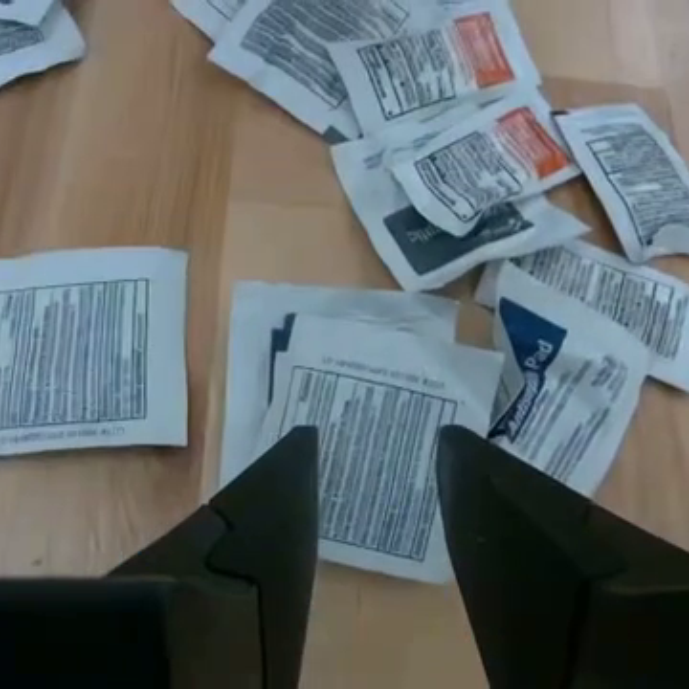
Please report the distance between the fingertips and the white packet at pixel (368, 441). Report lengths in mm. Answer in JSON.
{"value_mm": 20}
